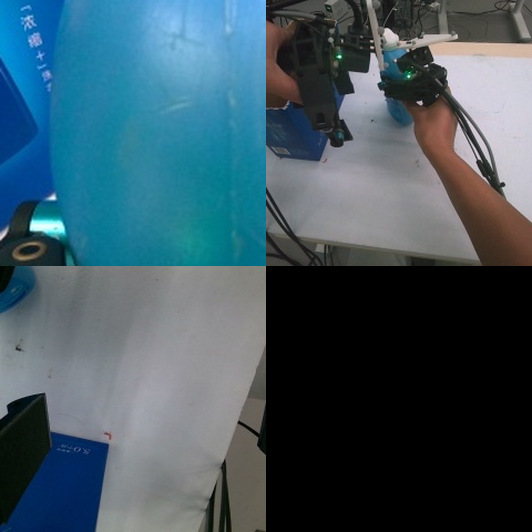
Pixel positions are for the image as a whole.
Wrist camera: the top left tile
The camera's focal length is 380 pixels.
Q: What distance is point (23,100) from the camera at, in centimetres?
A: 20.5 cm.
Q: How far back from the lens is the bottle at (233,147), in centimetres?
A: 4.9 cm.
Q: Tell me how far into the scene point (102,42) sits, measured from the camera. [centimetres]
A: 5.6 cm.
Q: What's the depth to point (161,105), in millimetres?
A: 51 mm.
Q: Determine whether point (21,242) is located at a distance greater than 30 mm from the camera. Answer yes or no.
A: Yes.
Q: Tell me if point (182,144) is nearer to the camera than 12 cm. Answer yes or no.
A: Yes.
